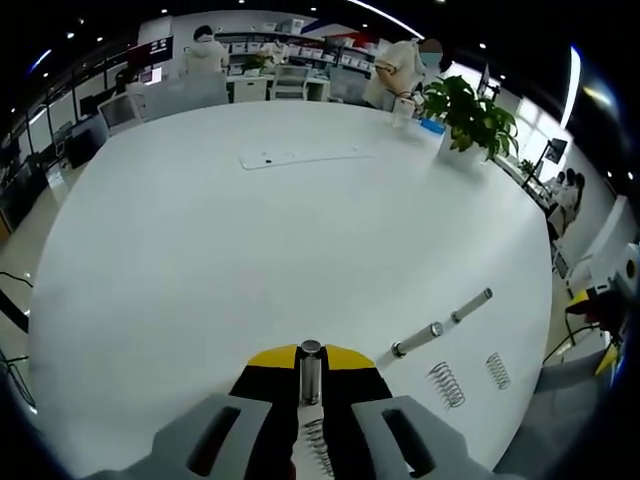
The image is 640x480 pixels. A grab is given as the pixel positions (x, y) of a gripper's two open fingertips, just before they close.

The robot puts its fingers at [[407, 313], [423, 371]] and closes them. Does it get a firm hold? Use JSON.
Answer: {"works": true}

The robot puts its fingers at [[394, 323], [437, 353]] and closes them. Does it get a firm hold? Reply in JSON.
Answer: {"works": true}

